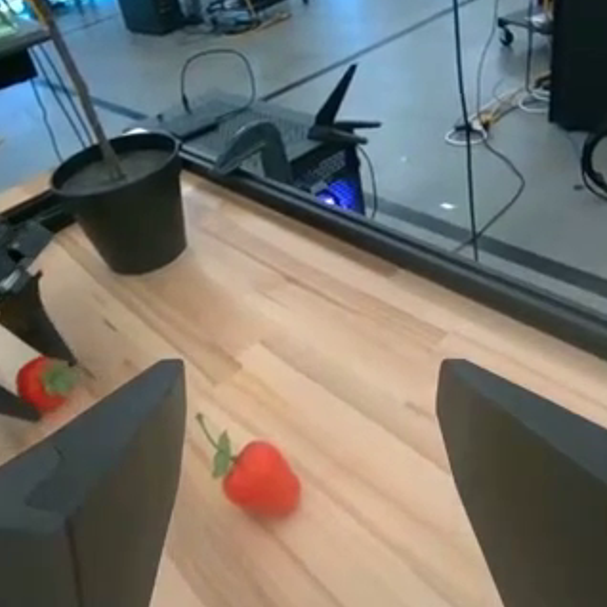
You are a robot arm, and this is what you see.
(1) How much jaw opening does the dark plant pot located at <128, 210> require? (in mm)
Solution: 94 mm
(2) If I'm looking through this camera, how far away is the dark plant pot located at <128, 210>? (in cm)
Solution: 52.8 cm
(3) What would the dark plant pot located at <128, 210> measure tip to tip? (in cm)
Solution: 13.5 cm
